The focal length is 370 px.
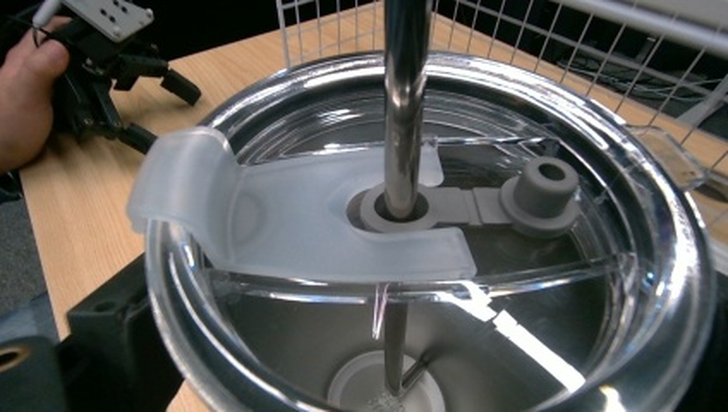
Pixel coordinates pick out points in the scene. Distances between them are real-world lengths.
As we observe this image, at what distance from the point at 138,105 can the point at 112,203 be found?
16.0 cm

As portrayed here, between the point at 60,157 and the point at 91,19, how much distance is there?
149 millimetres

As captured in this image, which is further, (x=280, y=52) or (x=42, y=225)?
(x=280, y=52)

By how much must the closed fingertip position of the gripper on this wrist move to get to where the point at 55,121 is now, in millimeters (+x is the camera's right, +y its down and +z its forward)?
(-305, -91, 245)

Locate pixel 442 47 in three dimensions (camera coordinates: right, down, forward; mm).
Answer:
(113, -228, 529)

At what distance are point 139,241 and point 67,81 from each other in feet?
0.497

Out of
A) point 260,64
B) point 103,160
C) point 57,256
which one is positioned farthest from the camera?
point 260,64

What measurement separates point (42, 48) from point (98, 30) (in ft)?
0.150

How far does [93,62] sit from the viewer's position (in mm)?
323

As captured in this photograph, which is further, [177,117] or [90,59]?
[177,117]

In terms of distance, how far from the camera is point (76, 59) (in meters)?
0.317

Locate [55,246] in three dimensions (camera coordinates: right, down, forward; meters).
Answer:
(-0.245, 0.031, 0.295)

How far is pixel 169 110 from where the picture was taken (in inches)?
16.75

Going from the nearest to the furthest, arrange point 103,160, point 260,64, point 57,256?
point 57,256
point 103,160
point 260,64

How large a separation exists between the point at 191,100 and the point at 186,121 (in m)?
0.028

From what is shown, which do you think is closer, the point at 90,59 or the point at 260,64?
the point at 90,59

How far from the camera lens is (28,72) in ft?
0.985

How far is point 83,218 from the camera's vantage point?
31.4cm

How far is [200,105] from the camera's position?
43.1 centimetres

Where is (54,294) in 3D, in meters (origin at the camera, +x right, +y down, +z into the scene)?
(-0.224, 0.063, 0.268)

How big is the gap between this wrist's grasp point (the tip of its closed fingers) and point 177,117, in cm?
38.8

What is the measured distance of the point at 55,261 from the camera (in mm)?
286

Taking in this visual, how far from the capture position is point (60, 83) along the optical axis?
0.315 metres

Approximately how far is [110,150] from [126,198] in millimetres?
79

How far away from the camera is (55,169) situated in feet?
1.162
